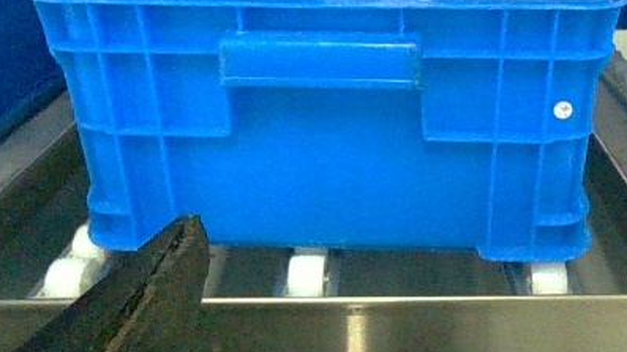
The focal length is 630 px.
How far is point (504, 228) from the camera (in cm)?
37.6
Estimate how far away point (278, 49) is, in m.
0.319
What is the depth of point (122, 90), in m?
0.355
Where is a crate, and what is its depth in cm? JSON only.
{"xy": [304, 74], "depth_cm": 32.1}
